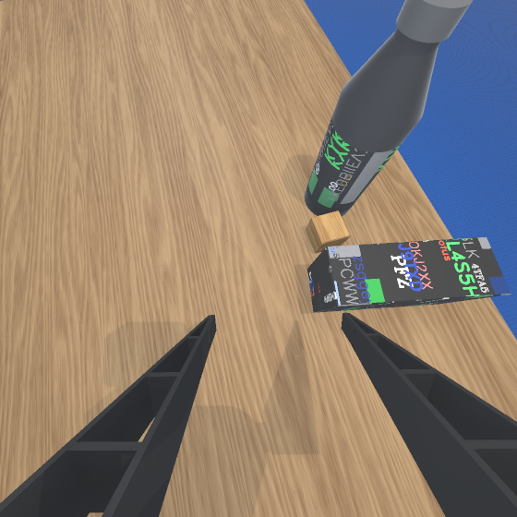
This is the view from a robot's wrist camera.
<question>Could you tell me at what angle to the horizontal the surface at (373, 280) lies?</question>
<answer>0°</answer>
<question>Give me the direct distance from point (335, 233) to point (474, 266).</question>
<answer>11.3 centimeters</answer>
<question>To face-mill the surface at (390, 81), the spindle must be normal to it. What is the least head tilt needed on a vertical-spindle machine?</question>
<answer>64°</answer>
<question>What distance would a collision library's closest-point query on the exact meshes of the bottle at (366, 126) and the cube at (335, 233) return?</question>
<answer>0.6 centimeters</answer>
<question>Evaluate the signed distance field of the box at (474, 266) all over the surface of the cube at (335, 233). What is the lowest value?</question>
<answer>1.8 centimeters</answer>
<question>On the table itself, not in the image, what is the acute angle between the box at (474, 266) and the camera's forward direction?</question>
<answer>84°</answer>
